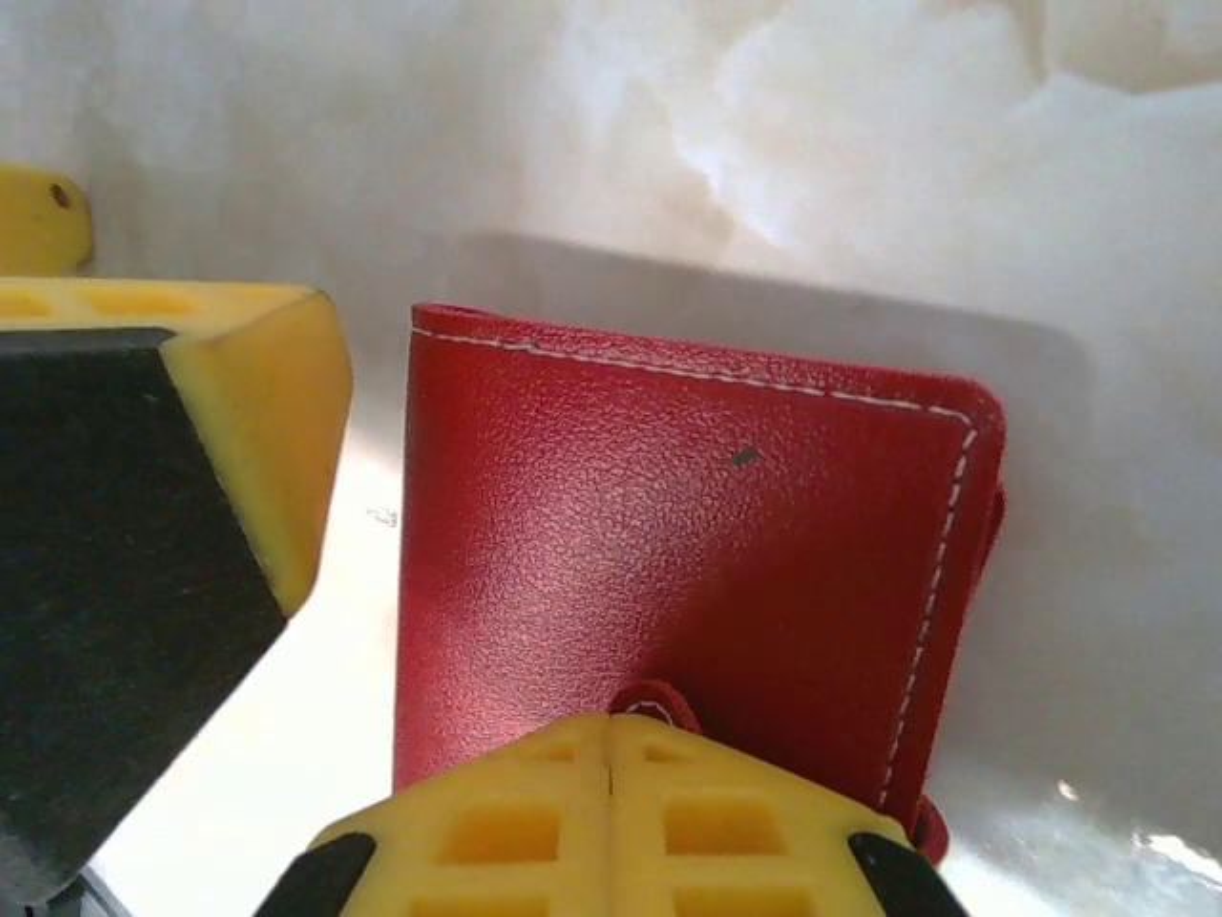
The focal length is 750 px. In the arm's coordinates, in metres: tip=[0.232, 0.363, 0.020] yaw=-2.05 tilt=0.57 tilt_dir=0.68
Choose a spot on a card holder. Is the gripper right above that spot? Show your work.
Card holder: at (688, 554)
Spot straight below the gripper: (676, 688)
Error right in the picture ~ 0.009 m
Error up in the picture ~ 0.027 m
Picture right, in the arm's axes = (cos(yaw), sin(yaw)) = (cos(-2.05), sin(-2.05)) = (-0.461, -0.887)
Picture up, in the arm's axes = (-sin(yaw), cos(yaw)) = (0.887, -0.461)
Move = error right * picture right + error up * picture up = 0.009 * (-0.461, -0.887) + 0.027 * (0.887, -0.461) = (0.020, -0.020) m
Target = tip + move = (0.232, 0.363) + (0.020, -0.020) = (0.252, 0.343) m
Length of the move = sqrt(0.020**2 + (-0.020)**2) = 0.028 m
Lined up (within 0.02 m)? 0.028 >= 0.02, so no
